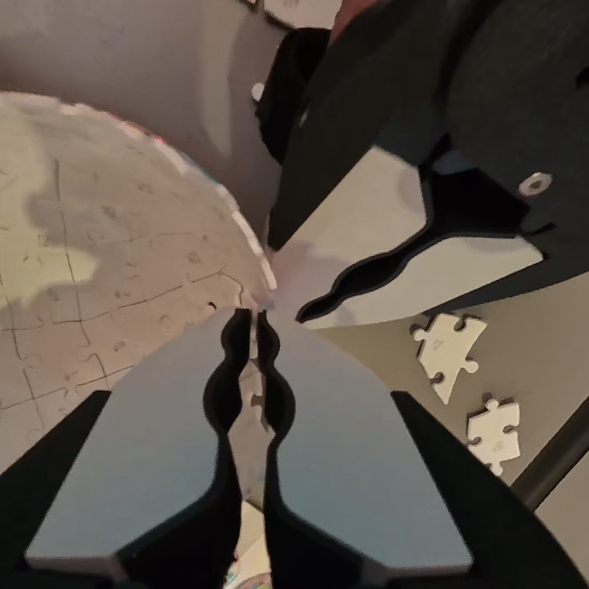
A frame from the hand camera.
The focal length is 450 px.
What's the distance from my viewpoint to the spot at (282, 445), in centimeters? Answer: ~7.9 centimeters
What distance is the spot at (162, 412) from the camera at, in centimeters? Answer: ~8.4 centimeters
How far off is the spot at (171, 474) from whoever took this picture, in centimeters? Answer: ~7.1 centimeters
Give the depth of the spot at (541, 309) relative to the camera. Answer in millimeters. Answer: ~215 millimeters
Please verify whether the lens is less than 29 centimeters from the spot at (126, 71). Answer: Yes
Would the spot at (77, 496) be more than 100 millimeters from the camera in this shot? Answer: No
